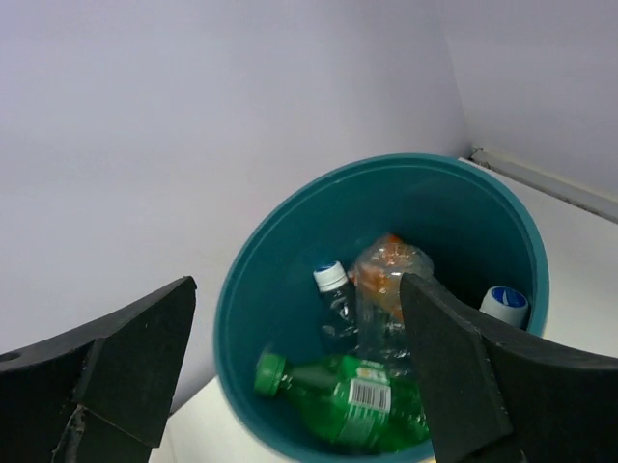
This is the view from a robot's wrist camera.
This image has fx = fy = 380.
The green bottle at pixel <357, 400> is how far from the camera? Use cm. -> 26.6 cm
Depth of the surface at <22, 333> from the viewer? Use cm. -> 49.0 cm
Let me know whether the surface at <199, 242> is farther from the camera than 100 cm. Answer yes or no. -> no
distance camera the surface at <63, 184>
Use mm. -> 425 mm
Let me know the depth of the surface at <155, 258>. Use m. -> 0.525 m
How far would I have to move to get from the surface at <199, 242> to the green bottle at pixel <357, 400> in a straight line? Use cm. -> 35.3 cm
